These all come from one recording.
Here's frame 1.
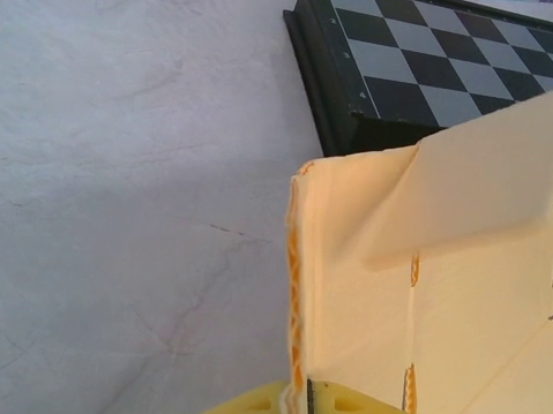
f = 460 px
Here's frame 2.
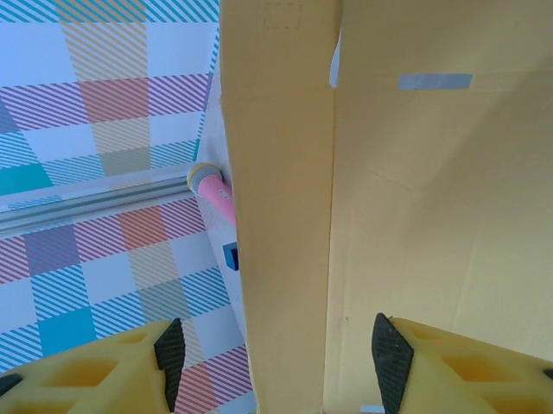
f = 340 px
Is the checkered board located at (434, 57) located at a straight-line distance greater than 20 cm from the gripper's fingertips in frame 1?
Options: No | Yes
Yes
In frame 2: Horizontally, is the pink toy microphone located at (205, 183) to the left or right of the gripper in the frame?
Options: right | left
left
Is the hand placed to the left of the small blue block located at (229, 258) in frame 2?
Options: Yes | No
No
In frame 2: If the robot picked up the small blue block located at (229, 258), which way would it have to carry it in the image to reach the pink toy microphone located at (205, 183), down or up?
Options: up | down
up
